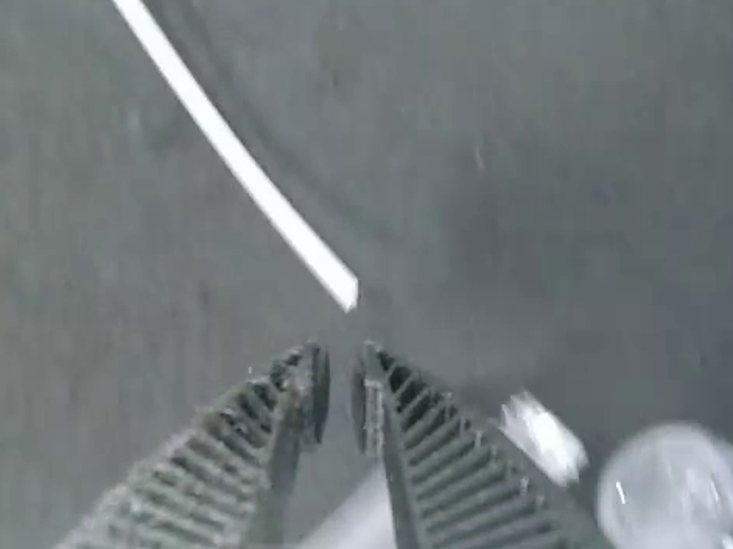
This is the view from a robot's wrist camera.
- Is the spot at pixel <564, 181> less than 40 centimetres from the camera? True or false?
- true
- please estimate depth for the spot at pixel <637, 335>
- approx. 18.4 centimetres
- Where along the depth axis is the spot at pixel <336, 202>, counting from the camera?
- approx. 17.7 centimetres
- Could you estimate how far the spot at pixel <235, 296> is from the camera?
- approx. 17.9 centimetres
- The spot at pixel <579, 120> is how far from the camera?
- approx. 17.7 centimetres
- How far is the spot at pixel <108, 470> from me, looking through this camera?
- approx. 18.2 centimetres
- So how far away from us is the spot at pixel <316, 112> in this picture?
- approx. 17.5 centimetres
- Compute the norm of the vector from the spot at pixel <235, 296> to the spot at pixel <336, 202>.
- approx. 3.5 centimetres
